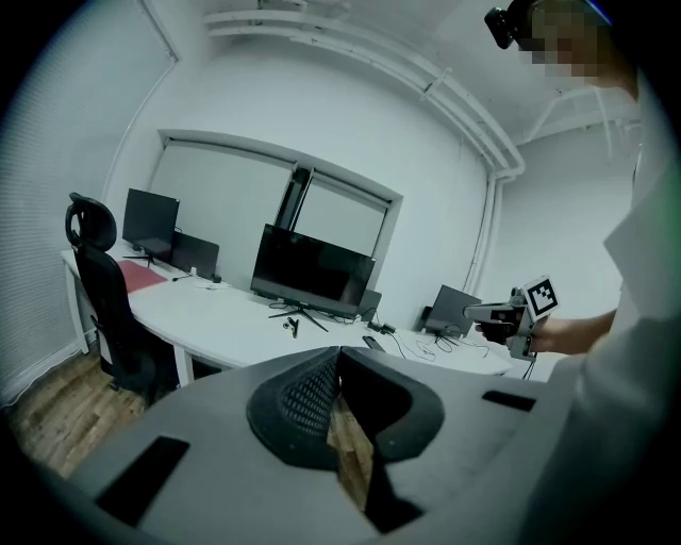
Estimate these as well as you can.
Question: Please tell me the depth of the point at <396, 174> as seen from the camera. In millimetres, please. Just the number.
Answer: 1130

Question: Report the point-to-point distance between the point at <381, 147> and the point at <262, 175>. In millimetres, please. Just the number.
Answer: 956

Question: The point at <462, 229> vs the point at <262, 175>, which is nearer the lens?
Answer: point at <262, 175>

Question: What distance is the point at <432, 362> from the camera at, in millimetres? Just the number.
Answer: 821

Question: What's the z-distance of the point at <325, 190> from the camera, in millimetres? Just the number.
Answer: 1221

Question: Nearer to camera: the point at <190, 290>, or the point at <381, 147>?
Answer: point at <190, 290>

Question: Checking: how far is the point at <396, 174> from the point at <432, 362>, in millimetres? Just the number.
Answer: 1372

